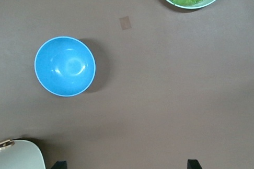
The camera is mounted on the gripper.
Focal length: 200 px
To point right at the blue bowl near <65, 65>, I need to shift 0.174 meters to the left and 0.086 meters up.
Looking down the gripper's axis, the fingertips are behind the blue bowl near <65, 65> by 0.337 meters.
